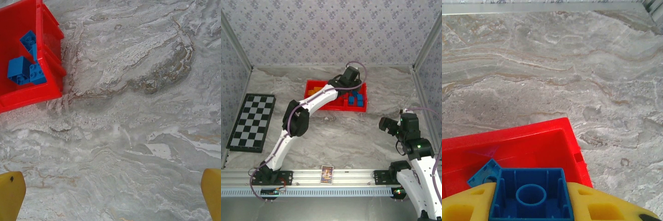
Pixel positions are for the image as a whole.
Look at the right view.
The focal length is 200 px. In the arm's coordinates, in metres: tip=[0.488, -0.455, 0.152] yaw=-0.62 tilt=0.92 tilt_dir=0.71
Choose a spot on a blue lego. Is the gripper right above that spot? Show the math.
Blue lego: pixel (531, 198)
Where the gripper would land: (530, 194)
Gap right in the picture ≈ 0.000 m
Gap up in the picture ≈ -0.001 m
Picture right, in the arm's axes = (cos(yaw), sin(yaw)) = (cos(-0.62), sin(-0.62)) = (0.814, -0.581)
Picture up, in the arm's axes = (-sin(yaw), cos(yaw)) = (0.581, 0.814)
Move = gap right × picture right + gap up × picture up = 0.000 × (0.814, -0.581) + (-0.001) × (0.581, 0.814) = (-0.001, -0.001) m
New position = tip + move = (0.488, -0.455) + (-0.001, -0.001) = (0.487, -0.456) m
Distance to move = √((-0.001)² + (-0.001)²) = 0.001 m
Lined up (within 0.02 m)? 0.001 < 0.02, so yes
